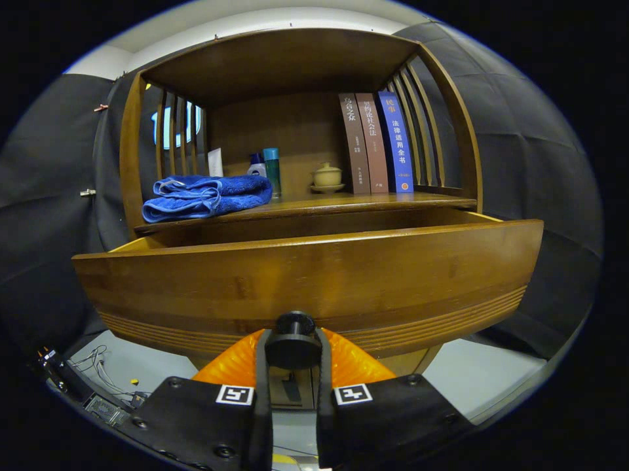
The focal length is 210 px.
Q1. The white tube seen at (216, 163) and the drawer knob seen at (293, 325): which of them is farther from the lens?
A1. The white tube

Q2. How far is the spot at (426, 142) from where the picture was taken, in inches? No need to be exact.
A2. 14 inches

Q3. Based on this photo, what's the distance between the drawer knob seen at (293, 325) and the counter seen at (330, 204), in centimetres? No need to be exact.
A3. 18 centimetres

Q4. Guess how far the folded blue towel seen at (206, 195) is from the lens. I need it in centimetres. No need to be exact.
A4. 26 centimetres

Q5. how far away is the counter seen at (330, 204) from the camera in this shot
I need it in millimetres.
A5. 266 millimetres

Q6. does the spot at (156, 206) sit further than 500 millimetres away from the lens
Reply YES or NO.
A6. NO

